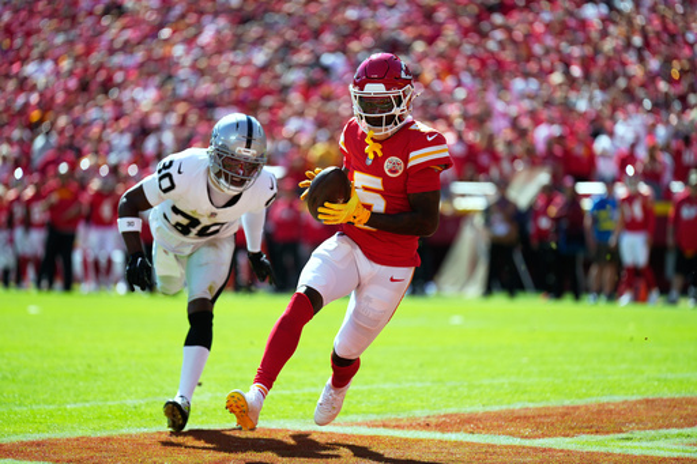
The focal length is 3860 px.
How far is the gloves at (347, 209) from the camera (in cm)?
1565.0
